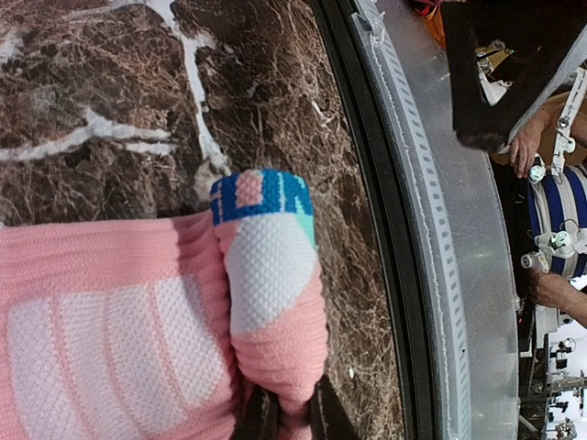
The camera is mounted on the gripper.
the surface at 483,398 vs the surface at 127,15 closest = surface at 127,15
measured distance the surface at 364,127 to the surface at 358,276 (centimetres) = 9.6
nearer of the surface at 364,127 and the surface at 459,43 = surface at 459,43
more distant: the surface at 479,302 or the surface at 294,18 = surface at 479,302
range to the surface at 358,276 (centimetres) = 15.0
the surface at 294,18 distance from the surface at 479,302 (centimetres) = 31.7
